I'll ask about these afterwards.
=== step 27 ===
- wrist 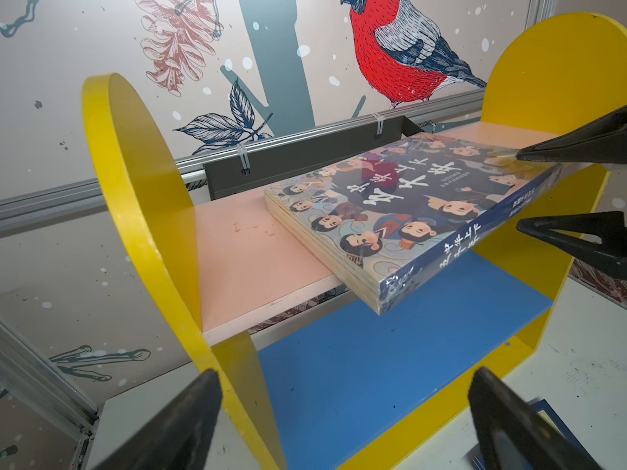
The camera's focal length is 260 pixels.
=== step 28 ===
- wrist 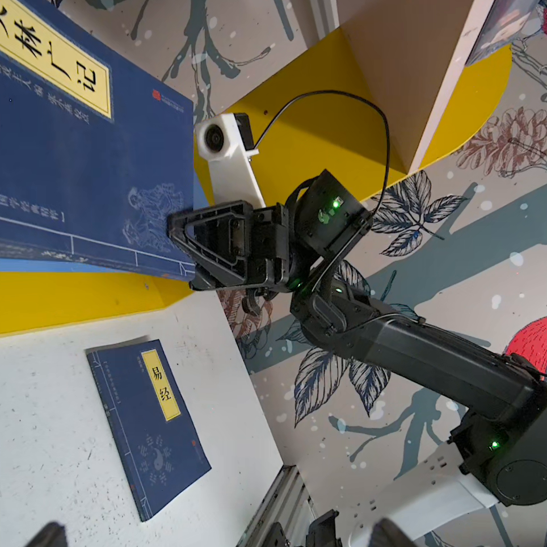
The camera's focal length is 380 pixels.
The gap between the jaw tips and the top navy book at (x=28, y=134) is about 177 mm.
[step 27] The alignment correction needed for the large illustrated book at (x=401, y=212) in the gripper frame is 45 mm to the right and 10 mm up.
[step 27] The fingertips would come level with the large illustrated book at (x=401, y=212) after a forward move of 118 mm.
